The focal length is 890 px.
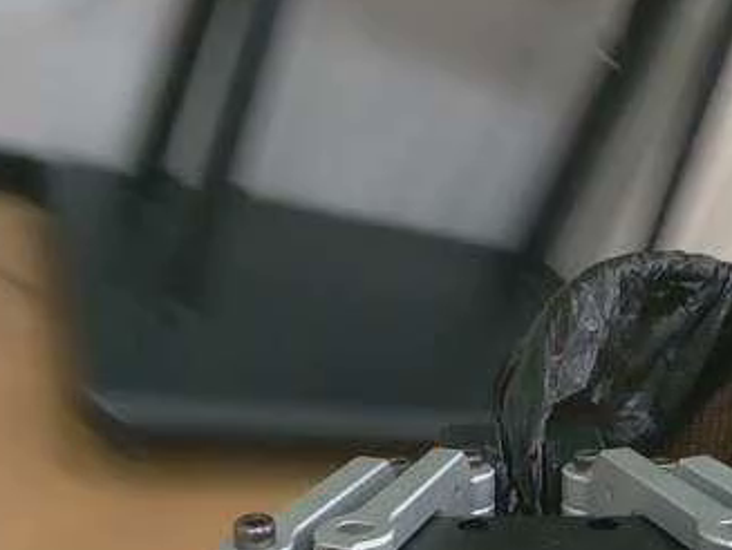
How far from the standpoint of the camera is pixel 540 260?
1.172 metres

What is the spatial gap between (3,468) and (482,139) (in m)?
0.727

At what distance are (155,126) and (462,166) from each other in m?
0.449

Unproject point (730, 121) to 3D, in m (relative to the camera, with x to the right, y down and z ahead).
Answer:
(0.479, -0.201, 1.107)

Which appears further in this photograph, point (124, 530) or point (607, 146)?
point (607, 146)

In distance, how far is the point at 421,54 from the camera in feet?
3.572

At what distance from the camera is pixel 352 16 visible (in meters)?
1.037

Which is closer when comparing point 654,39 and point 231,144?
point 231,144

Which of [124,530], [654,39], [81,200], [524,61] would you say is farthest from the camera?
[524,61]

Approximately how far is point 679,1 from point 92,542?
2.792 ft

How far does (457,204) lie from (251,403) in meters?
0.587

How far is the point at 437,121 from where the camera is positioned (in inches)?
45.15

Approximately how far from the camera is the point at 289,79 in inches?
41.34

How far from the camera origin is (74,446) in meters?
0.732

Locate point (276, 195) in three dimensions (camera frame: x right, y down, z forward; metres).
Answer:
(-0.109, -0.100, 1.122)

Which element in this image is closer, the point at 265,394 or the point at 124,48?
the point at 265,394

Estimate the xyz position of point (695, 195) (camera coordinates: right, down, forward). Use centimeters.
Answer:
(44.5, -10.7, 115.2)

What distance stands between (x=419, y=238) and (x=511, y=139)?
189 millimetres

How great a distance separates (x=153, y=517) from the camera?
69.5cm

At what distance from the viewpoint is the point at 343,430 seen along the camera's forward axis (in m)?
0.747

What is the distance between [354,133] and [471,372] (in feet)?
1.223

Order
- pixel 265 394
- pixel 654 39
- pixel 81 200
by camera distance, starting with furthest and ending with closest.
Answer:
pixel 654 39 → pixel 81 200 → pixel 265 394

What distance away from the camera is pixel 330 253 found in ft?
3.360
